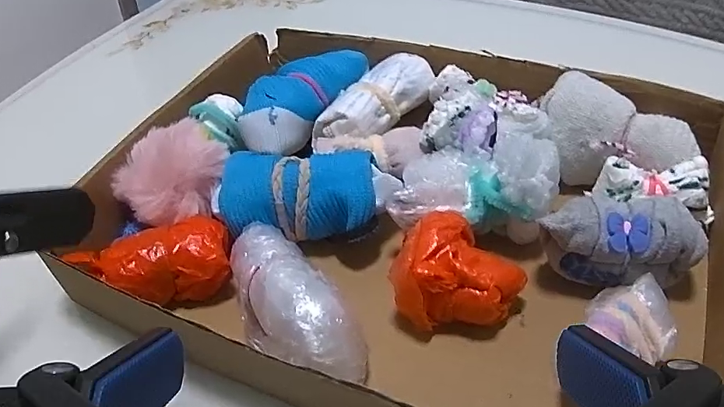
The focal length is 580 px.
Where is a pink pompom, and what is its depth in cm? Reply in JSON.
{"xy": [169, 175], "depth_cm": 28.0}
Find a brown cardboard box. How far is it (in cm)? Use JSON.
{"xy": [467, 396], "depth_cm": 22.4}
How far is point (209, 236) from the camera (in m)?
0.267
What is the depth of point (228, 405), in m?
0.237
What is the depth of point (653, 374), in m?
0.090
